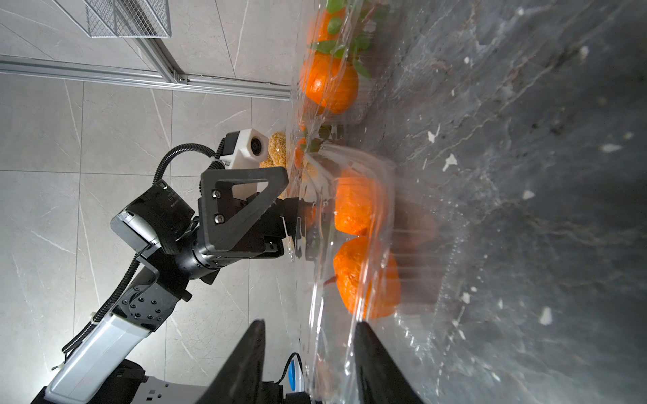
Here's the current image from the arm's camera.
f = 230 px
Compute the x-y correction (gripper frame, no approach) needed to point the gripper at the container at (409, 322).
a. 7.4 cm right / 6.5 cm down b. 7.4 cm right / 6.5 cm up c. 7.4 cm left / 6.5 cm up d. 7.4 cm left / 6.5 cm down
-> a
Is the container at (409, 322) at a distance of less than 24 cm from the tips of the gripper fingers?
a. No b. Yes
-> b
